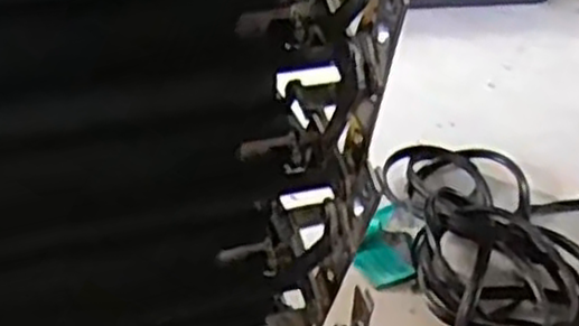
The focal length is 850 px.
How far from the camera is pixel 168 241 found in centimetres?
46.7

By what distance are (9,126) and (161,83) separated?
73 mm

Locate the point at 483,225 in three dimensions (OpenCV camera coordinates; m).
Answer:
(0.286, 0.093, 1.235)

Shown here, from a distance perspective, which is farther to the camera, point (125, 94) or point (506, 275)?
point (506, 275)

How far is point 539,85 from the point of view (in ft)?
5.728

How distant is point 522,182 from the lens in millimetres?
1352

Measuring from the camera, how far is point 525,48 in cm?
191.3

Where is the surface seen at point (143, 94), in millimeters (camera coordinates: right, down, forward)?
(-71, -33, 424)

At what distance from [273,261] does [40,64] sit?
0.579 feet

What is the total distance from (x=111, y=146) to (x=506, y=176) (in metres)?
1.062

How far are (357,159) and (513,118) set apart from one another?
126.3 centimetres

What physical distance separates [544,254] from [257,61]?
841mm

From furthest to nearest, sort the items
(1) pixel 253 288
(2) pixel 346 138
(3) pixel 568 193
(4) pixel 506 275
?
(3) pixel 568 193
(4) pixel 506 275
(1) pixel 253 288
(2) pixel 346 138

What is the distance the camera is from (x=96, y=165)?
43.5cm

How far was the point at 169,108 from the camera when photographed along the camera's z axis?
0.438 m

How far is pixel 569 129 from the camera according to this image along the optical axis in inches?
61.79

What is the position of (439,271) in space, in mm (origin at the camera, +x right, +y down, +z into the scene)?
(205, 148, 1146)

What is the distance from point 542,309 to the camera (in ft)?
3.723

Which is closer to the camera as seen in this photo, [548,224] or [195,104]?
[195,104]

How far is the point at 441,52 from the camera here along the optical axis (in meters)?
1.891

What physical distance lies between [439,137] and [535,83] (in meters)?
0.345

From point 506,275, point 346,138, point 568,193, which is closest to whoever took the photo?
point 346,138

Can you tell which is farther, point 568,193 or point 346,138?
point 568,193
